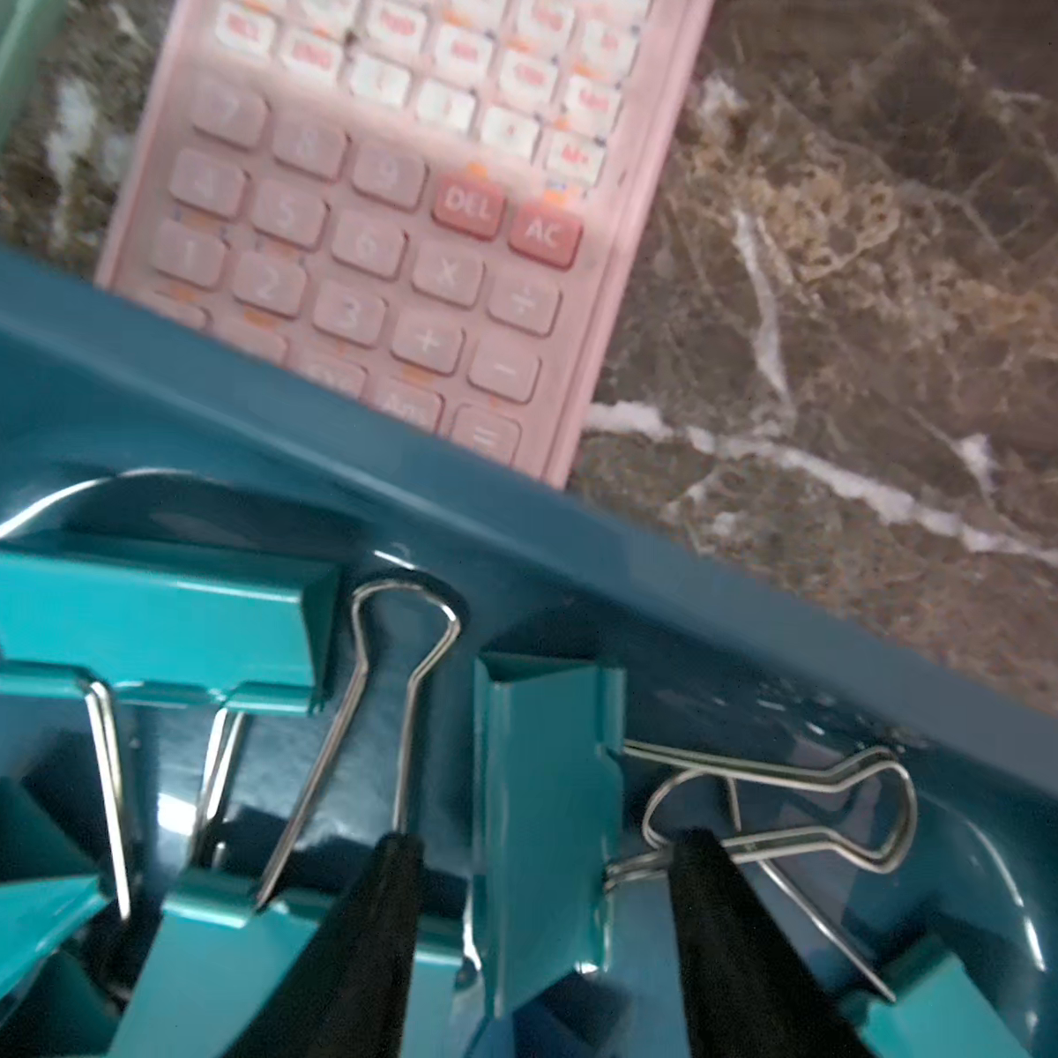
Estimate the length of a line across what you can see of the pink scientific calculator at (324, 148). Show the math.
True size ≈ 8.0 cm
Edge pixels: (150, 95), (637, 244)
Size in pixels = √((637 - 150)² + (244 - 95)²) = 509 px
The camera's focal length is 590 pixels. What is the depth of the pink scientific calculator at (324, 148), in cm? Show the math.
Distance from the camera = focal length × true size / size in pixels = 590 × 8.0 / 509 = 9.3 cm
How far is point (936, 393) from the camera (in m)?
0.116
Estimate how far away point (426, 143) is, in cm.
9.5
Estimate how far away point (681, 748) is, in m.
0.113
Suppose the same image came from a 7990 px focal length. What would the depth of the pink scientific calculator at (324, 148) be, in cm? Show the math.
Distance from the camera = focal length × true size / size in pixels = 7990 × 8.0 / 509 = 125.6 cm
